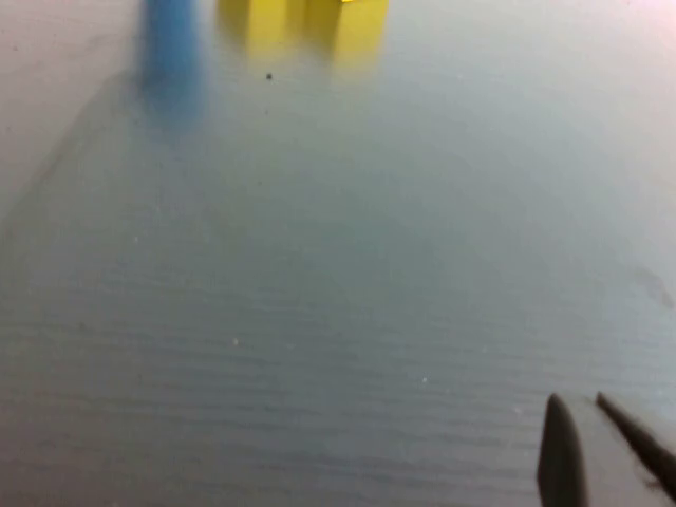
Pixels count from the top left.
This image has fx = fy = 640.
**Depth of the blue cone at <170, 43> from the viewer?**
238 mm

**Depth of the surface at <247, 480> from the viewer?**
118 mm

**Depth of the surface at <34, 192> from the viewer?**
164 mm

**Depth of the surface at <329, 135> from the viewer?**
210 mm

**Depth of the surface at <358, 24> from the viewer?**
282 mm

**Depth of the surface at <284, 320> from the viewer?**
148 mm

